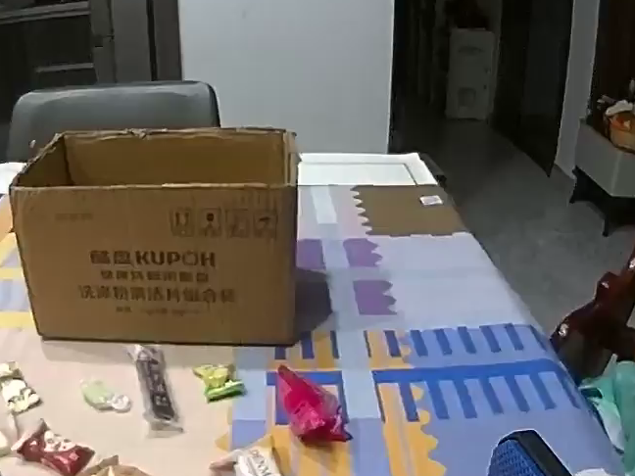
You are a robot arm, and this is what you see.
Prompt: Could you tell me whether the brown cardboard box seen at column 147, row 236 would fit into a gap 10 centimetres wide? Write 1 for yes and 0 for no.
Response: 0

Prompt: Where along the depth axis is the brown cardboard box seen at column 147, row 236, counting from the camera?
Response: 47.0 centimetres

